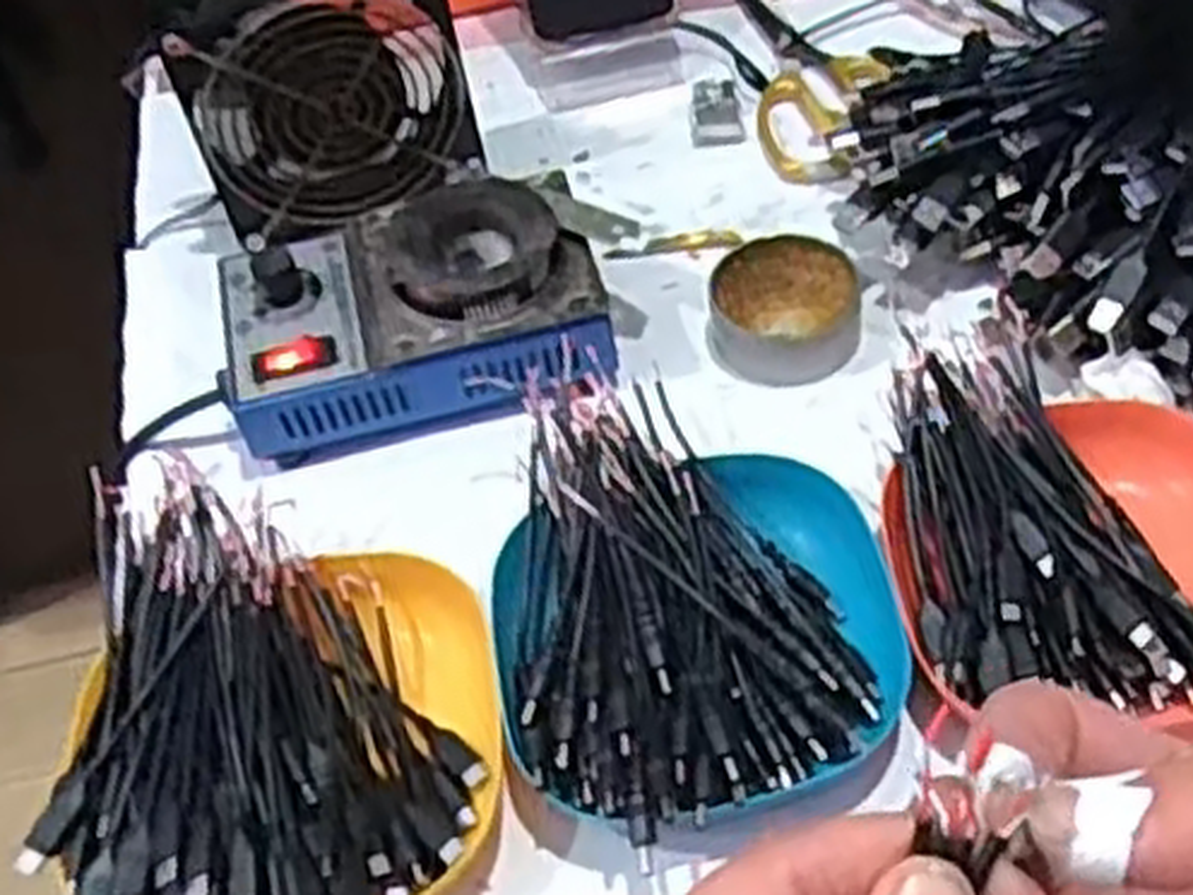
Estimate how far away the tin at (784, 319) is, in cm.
62.5
